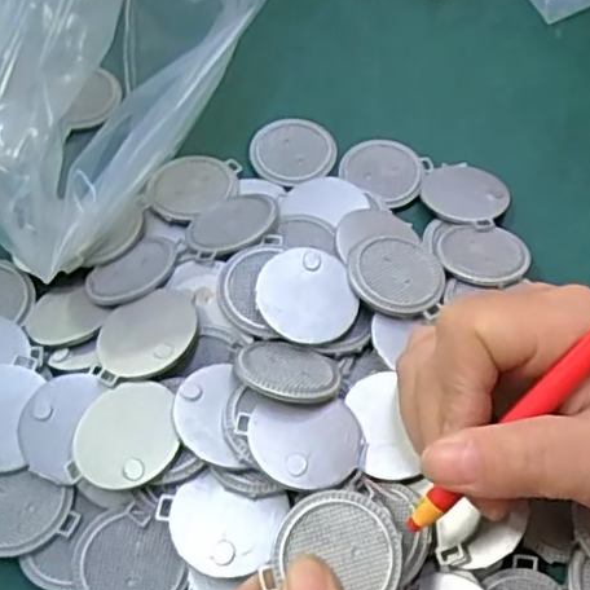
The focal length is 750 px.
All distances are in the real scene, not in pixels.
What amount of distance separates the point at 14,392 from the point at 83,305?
44 mm

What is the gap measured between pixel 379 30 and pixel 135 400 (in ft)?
0.811

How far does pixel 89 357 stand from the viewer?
0.301m

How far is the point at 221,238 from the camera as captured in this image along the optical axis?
0.318 m

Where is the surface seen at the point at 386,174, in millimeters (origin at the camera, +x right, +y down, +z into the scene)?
(44, -58, 359)

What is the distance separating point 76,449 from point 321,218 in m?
0.138

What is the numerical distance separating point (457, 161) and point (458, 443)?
189 mm

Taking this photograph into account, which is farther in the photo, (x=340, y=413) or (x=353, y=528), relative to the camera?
(x=340, y=413)

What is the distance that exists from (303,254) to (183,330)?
0.186 ft

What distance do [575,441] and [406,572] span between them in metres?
0.080

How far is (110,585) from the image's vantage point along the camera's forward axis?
10.57 inches

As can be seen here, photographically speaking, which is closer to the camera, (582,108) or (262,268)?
(262,268)

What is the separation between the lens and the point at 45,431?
0.936 feet

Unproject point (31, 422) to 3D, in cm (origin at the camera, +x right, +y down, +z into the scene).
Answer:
(-9.8, 4.8, 28.8)

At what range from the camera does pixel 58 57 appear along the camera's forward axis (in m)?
0.287

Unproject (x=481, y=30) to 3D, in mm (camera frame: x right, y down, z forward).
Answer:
(102, -145, 406)

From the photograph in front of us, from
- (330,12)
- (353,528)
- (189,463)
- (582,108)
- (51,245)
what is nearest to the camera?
(353,528)

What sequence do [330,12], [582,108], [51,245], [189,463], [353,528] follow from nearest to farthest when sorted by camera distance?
[353,528], [189,463], [51,245], [582,108], [330,12]

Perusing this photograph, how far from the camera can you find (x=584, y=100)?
384 millimetres

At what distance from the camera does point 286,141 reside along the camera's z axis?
371mm

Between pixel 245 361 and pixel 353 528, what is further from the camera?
pixel 245 361

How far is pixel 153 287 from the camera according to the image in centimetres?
31.1

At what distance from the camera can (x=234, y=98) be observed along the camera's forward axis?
15.03 inches
